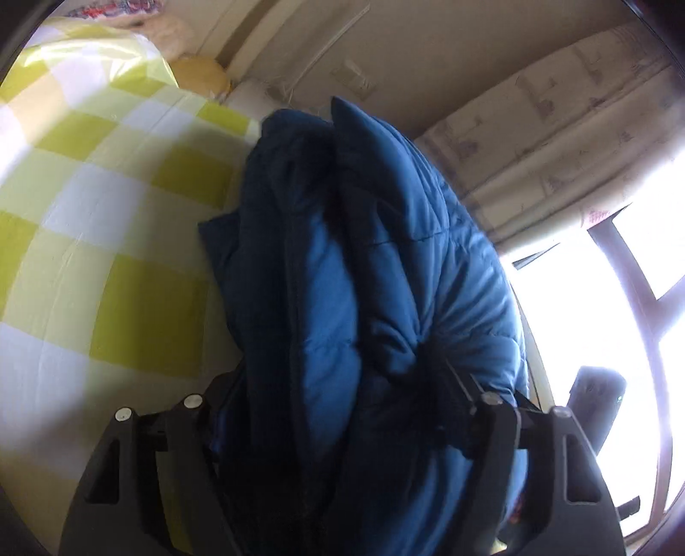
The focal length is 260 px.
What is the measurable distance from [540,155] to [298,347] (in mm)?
820

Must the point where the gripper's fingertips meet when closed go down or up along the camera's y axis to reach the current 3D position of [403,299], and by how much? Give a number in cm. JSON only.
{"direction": "up", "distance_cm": 2.9}

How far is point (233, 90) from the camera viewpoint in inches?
22.40

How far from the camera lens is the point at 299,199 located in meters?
0.10

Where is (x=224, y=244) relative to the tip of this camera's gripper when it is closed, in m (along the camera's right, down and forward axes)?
(-0.065, -0.056, 0.003)

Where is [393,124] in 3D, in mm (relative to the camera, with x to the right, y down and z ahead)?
(208, -649, 929)

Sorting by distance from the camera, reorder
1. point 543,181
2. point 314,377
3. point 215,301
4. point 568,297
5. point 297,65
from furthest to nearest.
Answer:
point 568,297 → point 297,65 → point 543,181 → point 215,301 → point 314,377

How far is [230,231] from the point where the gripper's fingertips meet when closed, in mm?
90

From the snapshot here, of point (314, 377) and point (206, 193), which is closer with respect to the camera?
point (314, 377)

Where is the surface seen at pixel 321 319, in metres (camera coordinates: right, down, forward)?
(-0.007, 0.012, 0.087)

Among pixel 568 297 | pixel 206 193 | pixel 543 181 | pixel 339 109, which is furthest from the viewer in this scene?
pixel 568 297

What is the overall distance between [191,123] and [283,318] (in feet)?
0.68

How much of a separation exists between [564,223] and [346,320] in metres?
0.63

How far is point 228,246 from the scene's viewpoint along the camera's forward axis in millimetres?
133

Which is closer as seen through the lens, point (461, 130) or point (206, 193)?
point (206, 193)

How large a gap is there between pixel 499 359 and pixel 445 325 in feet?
0.10

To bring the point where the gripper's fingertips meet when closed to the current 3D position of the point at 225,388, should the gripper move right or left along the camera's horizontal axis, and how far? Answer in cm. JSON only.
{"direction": "left", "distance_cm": 4.0}

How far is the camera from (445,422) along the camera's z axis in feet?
0.27

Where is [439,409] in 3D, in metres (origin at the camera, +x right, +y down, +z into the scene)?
(0.037, 0.048, 0.088)

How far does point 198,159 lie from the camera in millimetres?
163

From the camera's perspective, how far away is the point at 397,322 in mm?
95

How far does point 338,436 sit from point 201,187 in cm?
17.0

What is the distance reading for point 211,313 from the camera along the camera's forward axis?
12.3 centimetres

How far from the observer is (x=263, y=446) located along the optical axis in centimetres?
8.0

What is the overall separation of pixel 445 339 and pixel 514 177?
72.6cm

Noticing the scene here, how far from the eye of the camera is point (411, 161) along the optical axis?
112 millimetres

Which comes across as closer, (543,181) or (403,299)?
(403,299)
